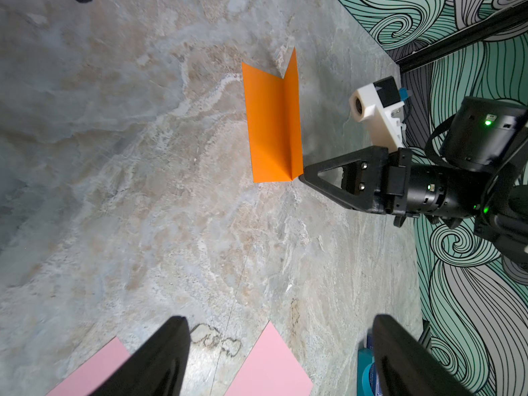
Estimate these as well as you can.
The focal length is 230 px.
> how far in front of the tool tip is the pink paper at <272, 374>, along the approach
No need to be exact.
3 inches
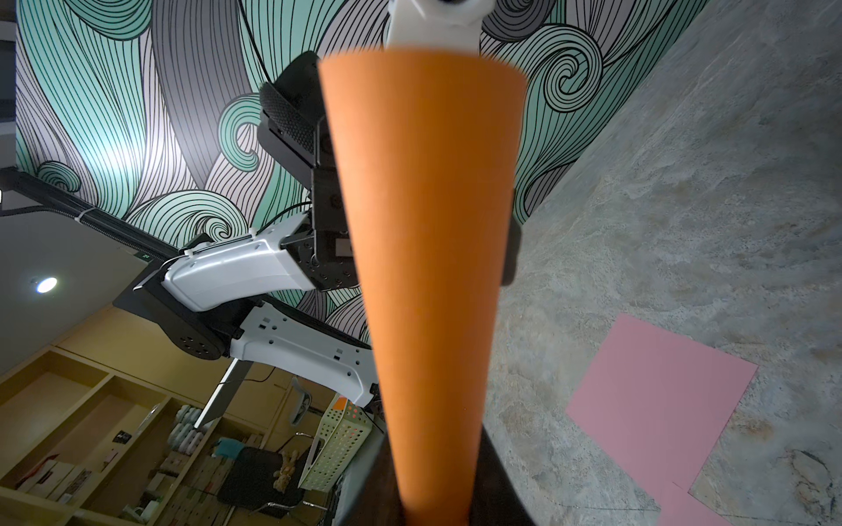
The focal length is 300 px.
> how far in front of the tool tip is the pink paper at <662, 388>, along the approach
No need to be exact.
5 inches
